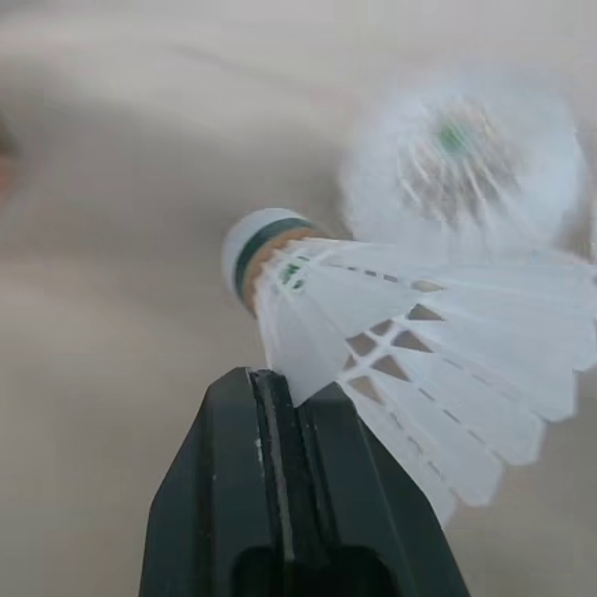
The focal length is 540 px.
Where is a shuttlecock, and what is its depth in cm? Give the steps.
Pixel: (470, 166)
Edges: (346, 162), (585, 162)
Size in pixels = 585 − 346 = 239 px
Physical size ≈ 7.4 cm
Depth = focal length × physical size ÷ size in pixels = 540 × 7.4 ÷ 239 = 16.7 cm
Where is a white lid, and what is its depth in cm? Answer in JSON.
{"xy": [253, 230], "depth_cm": 13.0}
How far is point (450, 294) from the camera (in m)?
0.112
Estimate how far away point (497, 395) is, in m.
0.109
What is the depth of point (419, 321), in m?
0.109
